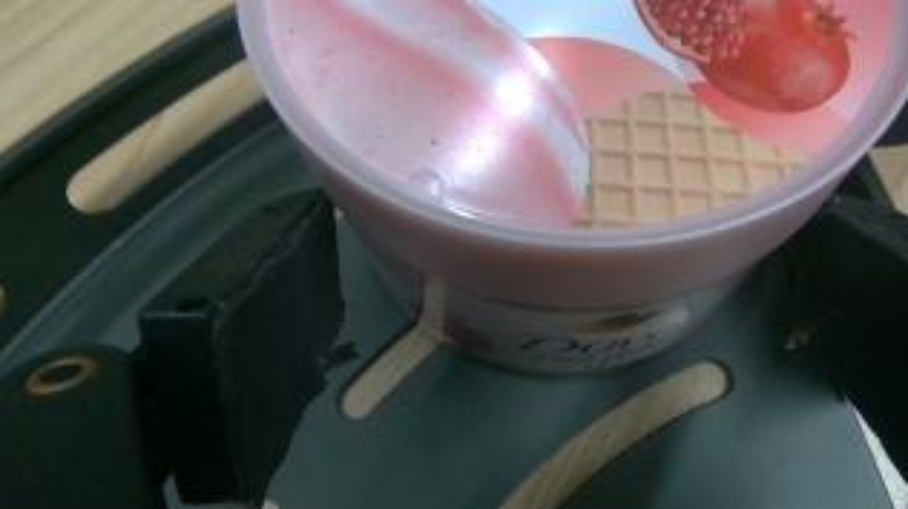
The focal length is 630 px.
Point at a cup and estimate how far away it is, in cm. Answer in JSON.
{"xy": [584, 53], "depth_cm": 7.6}
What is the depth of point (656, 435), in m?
0.127
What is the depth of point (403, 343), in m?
0.137
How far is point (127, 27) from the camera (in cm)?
18.3
